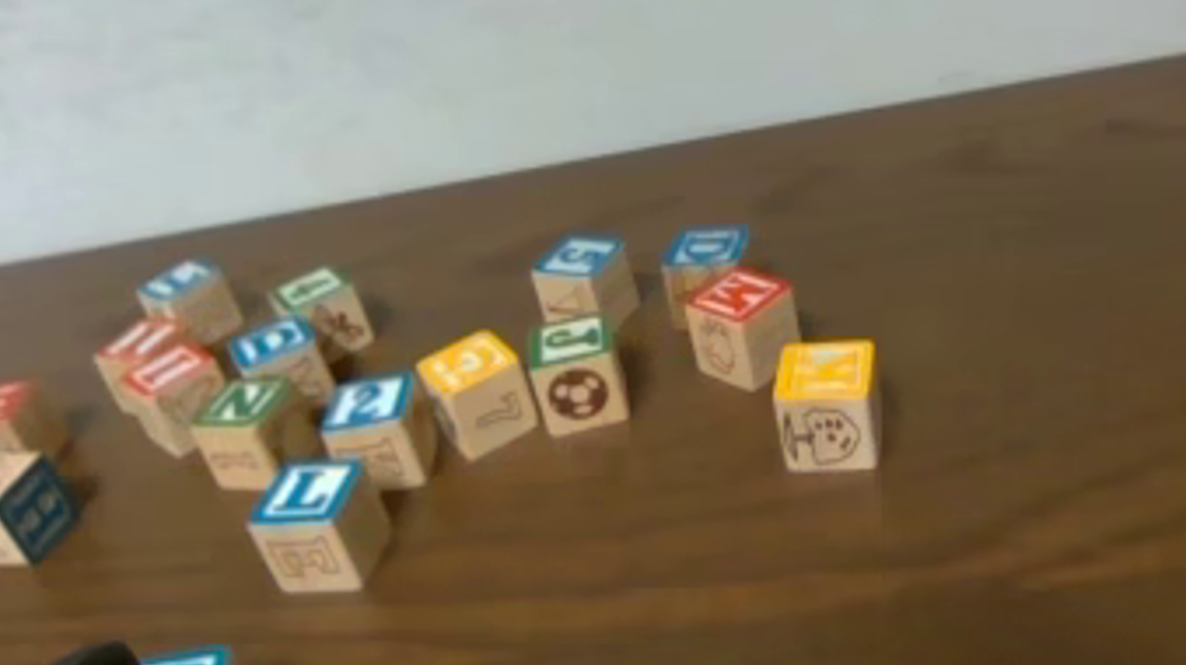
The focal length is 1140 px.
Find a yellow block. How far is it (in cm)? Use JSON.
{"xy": [827, 369], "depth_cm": 36.4}
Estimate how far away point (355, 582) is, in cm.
36.1
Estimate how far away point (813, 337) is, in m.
0.437
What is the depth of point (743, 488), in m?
0.371
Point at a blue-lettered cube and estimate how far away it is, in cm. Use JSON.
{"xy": [1, 512], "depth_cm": 39.5}
